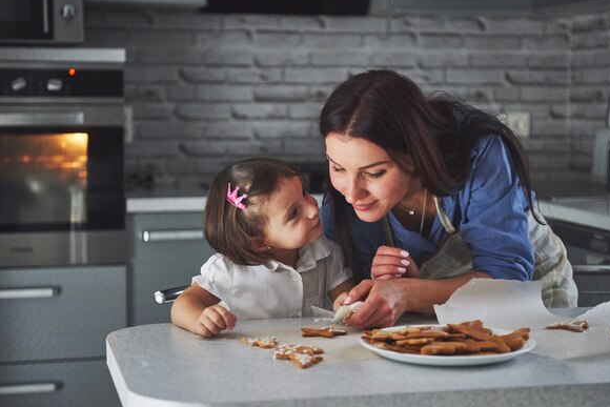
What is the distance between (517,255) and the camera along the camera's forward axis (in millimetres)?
1838

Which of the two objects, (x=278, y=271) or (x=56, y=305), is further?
(x=56, y=305)

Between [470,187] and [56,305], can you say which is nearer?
[470,187]

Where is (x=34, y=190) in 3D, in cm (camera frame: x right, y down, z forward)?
(-92, -4, 340)

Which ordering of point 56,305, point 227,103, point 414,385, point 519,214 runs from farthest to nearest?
point 227,103 → point 56,305 → point 519,214 → point 414,385

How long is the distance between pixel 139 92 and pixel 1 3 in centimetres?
70

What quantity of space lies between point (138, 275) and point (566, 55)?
210 centimetres

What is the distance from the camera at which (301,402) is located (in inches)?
46.6

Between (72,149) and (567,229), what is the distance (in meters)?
1.67

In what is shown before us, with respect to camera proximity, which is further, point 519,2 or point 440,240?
point 519,2

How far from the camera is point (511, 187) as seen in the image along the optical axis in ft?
6.24

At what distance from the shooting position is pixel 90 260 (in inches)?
133

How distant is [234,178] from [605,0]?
1.81 metres

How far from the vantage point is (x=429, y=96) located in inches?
80.4

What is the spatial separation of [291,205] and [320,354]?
59 centimetres

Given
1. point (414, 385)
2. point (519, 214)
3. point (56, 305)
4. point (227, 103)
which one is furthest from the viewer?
point (227, 103)

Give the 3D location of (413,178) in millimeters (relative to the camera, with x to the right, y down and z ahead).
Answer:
(205, -48, 1889)

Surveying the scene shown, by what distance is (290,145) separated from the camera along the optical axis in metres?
4.05

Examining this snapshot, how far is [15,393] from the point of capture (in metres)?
3.29

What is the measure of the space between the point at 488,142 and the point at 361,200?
333mm

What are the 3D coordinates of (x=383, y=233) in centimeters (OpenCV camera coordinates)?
(16, 6, 206)

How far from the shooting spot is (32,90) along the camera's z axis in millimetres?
3345

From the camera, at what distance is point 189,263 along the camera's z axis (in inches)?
135
